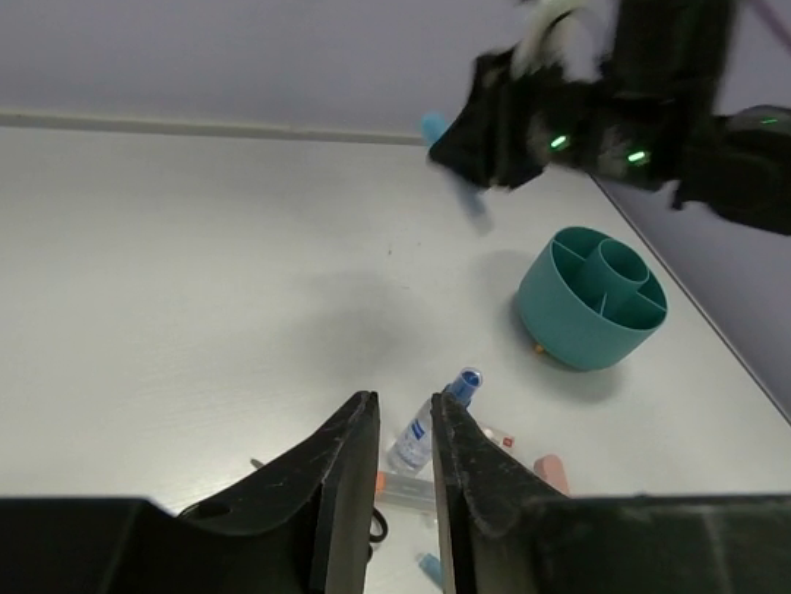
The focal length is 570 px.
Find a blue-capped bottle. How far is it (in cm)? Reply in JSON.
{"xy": [410, 454], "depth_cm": 47.7}
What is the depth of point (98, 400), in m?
0.41
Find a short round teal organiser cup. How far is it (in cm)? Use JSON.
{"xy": [591, 300], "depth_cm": 59.7}
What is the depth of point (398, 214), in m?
0.68
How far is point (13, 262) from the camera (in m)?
0.45
